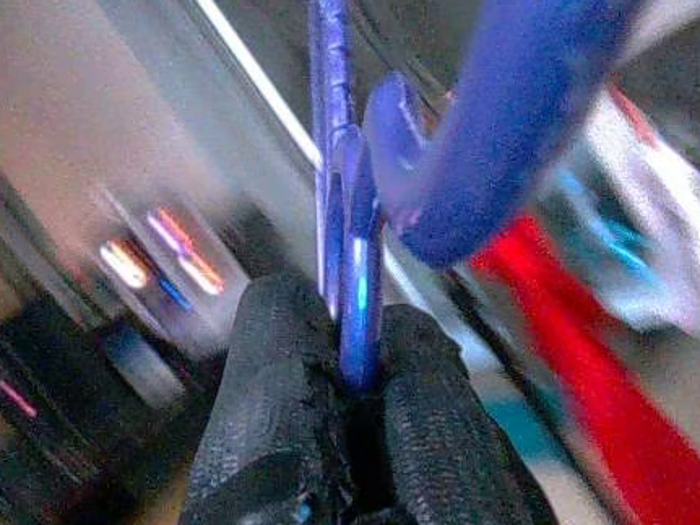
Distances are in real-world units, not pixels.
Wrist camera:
Prompt: Please compute the straight-line distance between the point at column 484, row 195 and the point at column 375, row 345.
Response: About 2.1 centimeters.

Prompt: Please compute the straight-line distance between the point at column 268, row 314 and the point at column 557, row 132.
Response: About 3.8 centimeters.

Prompt: Please compute the straight-line distance between the point at column 497, row 153 and the point at column 324, row 449.
Response: About 3.2 centimeters.

Prompt: What is the distance between the camera and the point at column 375, row 345?
Response: About 7.5 centimeters.

Prompt: Distance of the point at column 236, row 347 from camera < 20 centimeters? (yes/no)
Response: Yes.

Prompt: Work out how far the point at column 557, row 132 is from the camera's viewpoint.
Response: About 6.3 centimeters.

